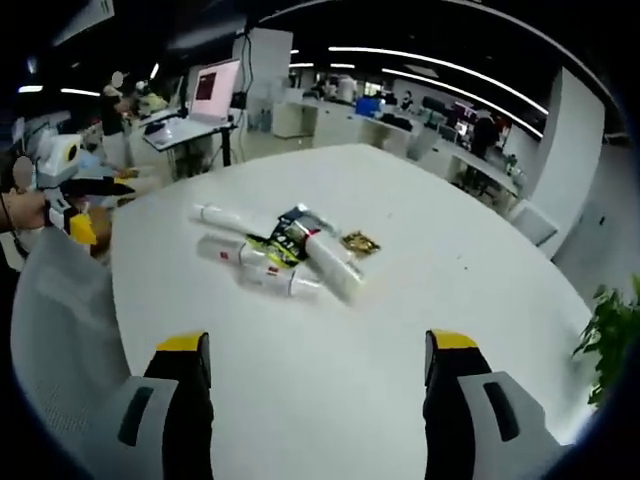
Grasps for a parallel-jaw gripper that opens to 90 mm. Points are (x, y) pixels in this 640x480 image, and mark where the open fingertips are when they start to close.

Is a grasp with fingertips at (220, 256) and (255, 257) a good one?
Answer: No

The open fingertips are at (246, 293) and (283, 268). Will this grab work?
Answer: Yes

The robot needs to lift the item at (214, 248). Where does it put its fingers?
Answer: [[244, 288], [274, 253]]

